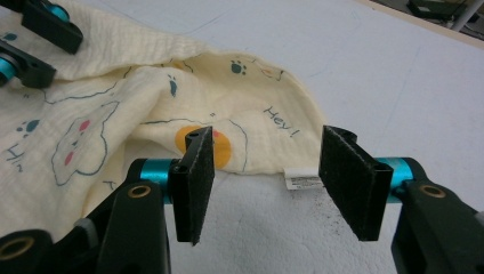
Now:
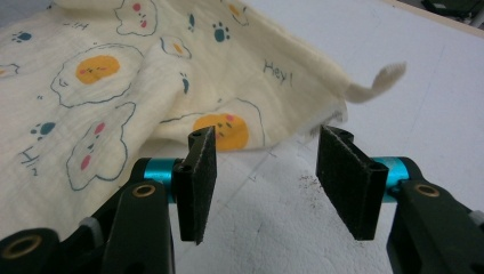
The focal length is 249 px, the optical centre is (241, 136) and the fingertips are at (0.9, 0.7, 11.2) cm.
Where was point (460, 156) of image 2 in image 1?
[431, 149]
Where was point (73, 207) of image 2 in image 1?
[57, 201]
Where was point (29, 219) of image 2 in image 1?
[15, 215]
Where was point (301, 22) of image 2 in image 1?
[284, 22]
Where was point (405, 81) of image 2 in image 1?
[382, 80]
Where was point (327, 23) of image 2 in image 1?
[309, 24]
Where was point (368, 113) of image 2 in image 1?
[346, 109]
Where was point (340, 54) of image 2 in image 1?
[321, 53]
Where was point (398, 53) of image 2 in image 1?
[376, 53]
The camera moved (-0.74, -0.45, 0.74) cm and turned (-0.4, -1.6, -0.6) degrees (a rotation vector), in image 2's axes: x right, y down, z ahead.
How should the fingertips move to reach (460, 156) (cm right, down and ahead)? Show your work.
Match in image 1: (431, 149)
Lens distortion: small
Without the rotation = (431, 149) rotated by (0.4, 1.6, 0.6) degrees = (442, 150)
Parallax in x = 442 − 460 = -18 px
Pixels from centre = 442 − 241 = 201 px
Depth = (focal length × move right − pixels from centre × move ahead) ÷ parallax = (249 × (-0.74) − 201 × 0.74) ÷ (-18) = (-184.26 − 148.74) ÷ (-18) = -333 ÷ (-18) = 18.5 cm
Right of the camera = (x − centre x) × depth ÷ focal length = (460 − 241) × 18.5 ÷ 249 = 16.3 cm
Down from the camera = (y − centre y) × depth ÷ focal length = (156 − 136) × 18.5 ÷ 249 = 1.5 cm
Offset = (right, down, depth) − fingertips = (16.3, 1.5, 18.5) − (0.9, 0.7, 11.2) = (15.4, 0.8, 7.3) cm
Between the fingers? no
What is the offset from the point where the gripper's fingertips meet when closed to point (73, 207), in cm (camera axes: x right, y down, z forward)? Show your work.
Match in image 1: (57, 201)
Lens distortion: small
Without the rotation = (57, 201) rotated by (0.4, 1.6, 0.6) degrees = (67, 196)
Parallax in y = 196 − 207 = -11 px
Pixels from centre = 196 − 136 = 60 px
Depth = (focal length × move down − pixels from centre × move ahead) ÷ parallax = (249 × (-0.45) − 60 × 0.74) ÷ (-11) = (-112.05 − 44.4) ÷ (-11) = -156.45 ÷ (-11) = 14.2 cm
Right of the camera = (x − centre x) × depth ÷ focal length = (73 − 241) × 14.2 ÷ 249 = -9.6 cm
Down from the camera = (y − centre y) × depth ÷ focal length = (207 − 136) × 14.2 ÷ 249 = 4.0 cm
Offset = (right, down, depth) − fingertips = (-9.6, 4.0, 14.2) − (0.9, 0.7, 11.2) = (-10.5, 3.3, 3.0) cm
Between the fingers? no
